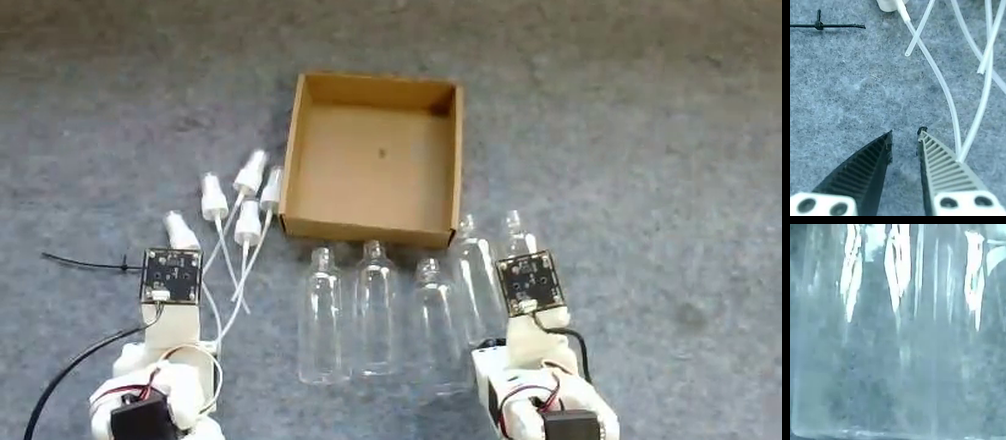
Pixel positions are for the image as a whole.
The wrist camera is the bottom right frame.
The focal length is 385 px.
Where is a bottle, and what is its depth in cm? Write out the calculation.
Pixel: (864, 338)
Opposite edges: (800, 303), (931, 305)
Size in the image = √((931 - 800)² + (305 - 303)²) = 131 px
True size ≈ 4.8 cm
Depth = focal length · true size / size in the image = 385 · 4.8 / 131 = 14.1 cm
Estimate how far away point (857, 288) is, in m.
0.14
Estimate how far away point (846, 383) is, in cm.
13.6
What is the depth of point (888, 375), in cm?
14.0
